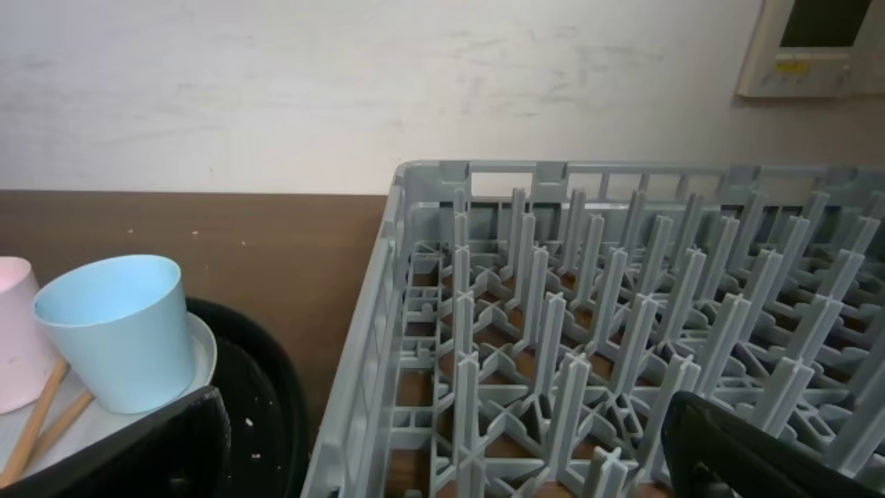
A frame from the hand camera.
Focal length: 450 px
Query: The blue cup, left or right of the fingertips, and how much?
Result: 18.3 cm left, roughly.
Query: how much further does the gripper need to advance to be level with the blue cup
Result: Around 13.2 cm to go.
